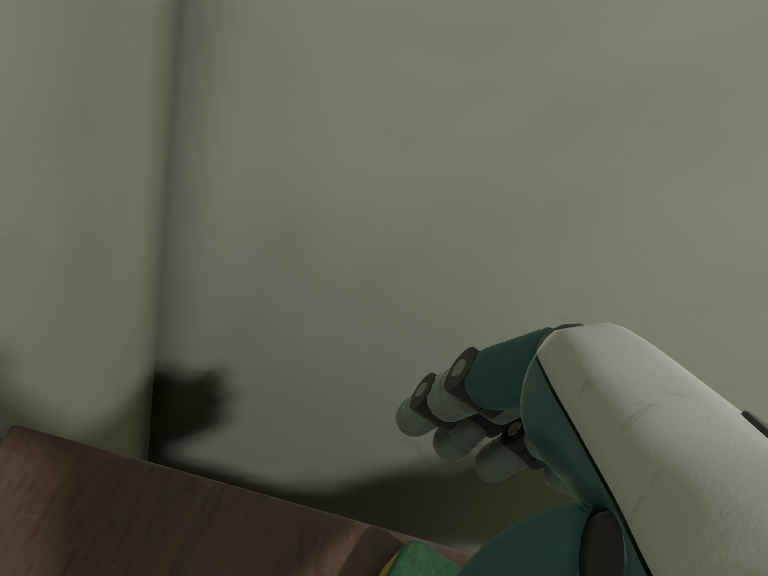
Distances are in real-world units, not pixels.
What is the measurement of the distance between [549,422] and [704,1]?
0.891 ft

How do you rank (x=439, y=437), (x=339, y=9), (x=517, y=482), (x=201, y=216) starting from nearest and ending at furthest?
(x=439, y=437)
(x=339, y=9)
(x=201, y=216)
(x=517, y=482)

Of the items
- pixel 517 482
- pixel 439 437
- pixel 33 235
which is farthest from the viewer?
pixel 517 482

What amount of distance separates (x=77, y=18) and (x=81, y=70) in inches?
0.89

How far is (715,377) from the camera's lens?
0.478 m

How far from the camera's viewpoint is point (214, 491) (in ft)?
0.904

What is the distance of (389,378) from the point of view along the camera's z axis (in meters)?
0.539

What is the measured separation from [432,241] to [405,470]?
1.032ft

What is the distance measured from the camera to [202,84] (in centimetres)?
36.6

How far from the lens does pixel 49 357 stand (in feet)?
1.035

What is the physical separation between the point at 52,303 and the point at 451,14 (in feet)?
0.805

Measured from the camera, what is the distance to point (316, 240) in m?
0.439

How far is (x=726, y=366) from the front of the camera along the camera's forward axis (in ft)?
1.536

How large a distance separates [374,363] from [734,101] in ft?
1.062

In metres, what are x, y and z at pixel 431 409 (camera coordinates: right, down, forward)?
(0.015, 0.039, 0.196)

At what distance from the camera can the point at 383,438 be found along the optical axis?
60.9cm

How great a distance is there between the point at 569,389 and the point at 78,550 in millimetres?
219

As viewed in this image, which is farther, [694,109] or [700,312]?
[700,312]

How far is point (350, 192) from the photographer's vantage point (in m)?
0.405

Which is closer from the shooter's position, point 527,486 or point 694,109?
point 694,109

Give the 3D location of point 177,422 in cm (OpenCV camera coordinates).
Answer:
(-21.6, 14.1, 64.5)

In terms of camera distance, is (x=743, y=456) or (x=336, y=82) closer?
(x=743, y=456)

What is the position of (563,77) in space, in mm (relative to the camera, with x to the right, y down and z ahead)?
(97, -113, 332)
